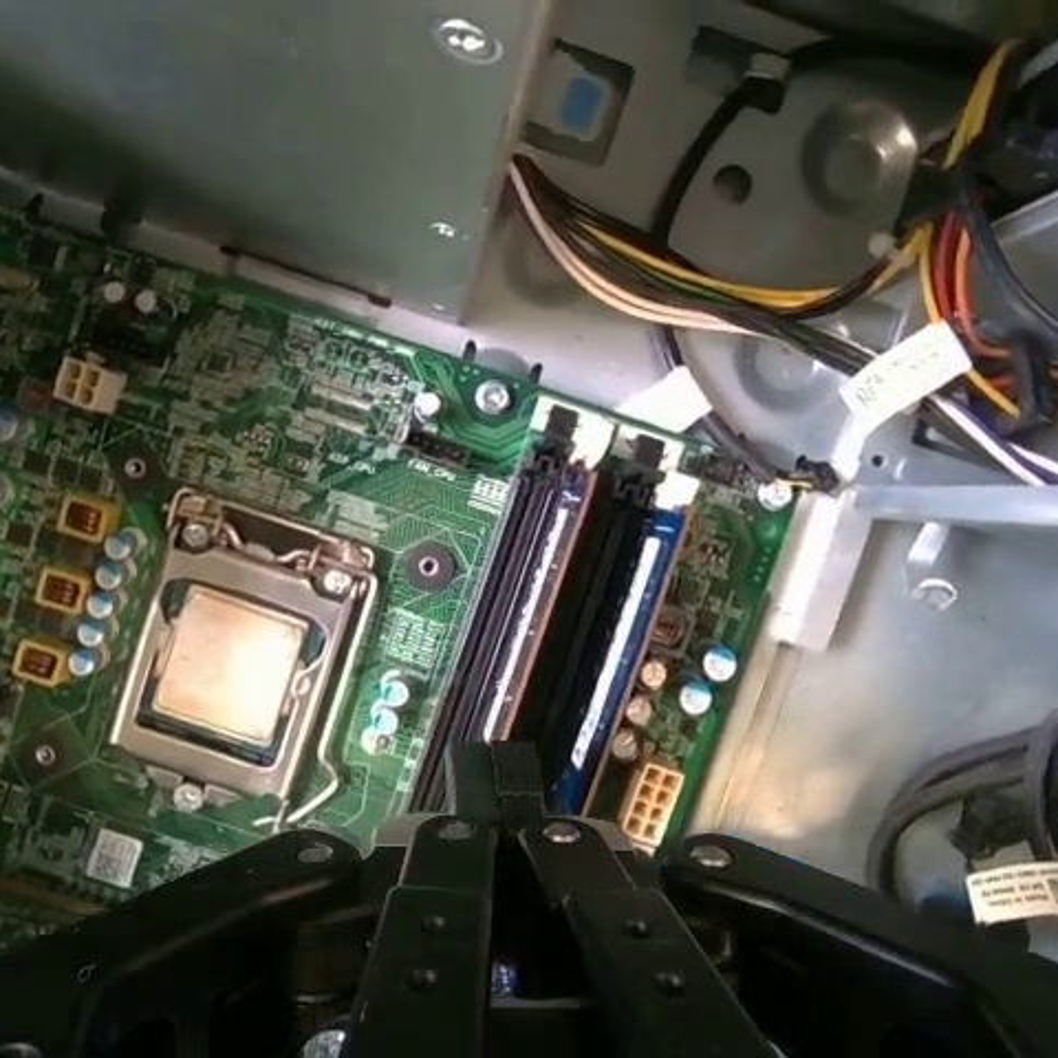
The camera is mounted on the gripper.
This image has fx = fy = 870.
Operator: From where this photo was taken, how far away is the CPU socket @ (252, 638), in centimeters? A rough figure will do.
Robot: 21 centimeters
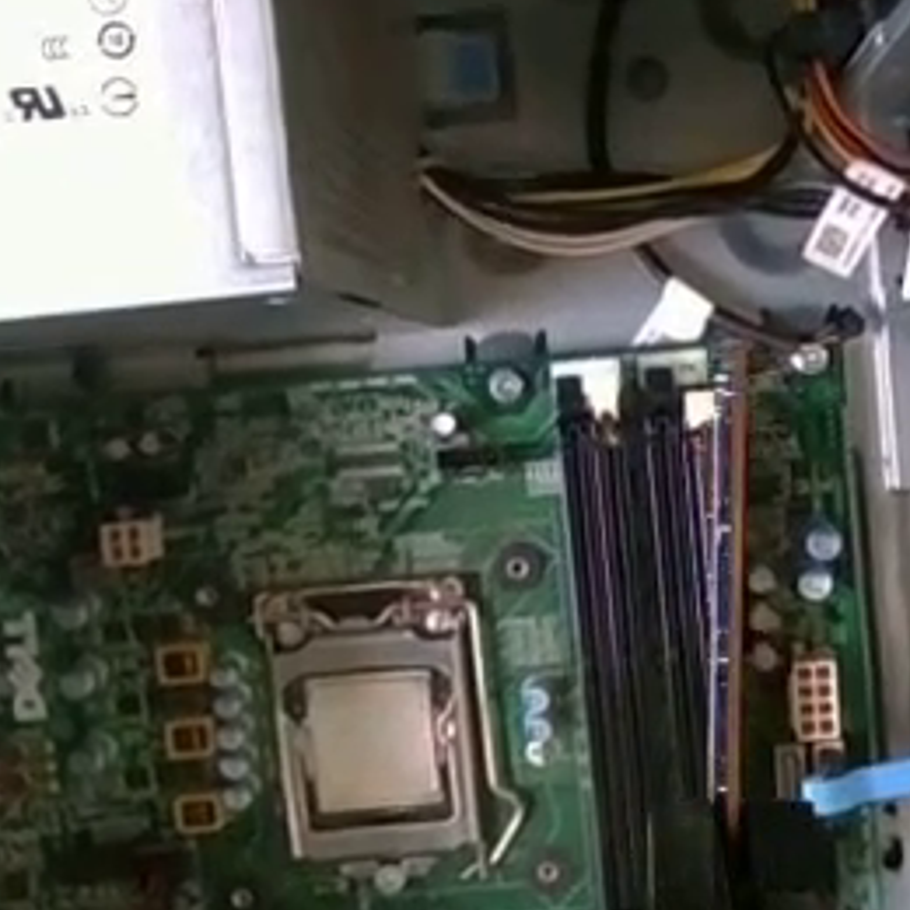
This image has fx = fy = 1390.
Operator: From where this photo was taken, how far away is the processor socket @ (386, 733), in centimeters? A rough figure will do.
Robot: 33 centimeters
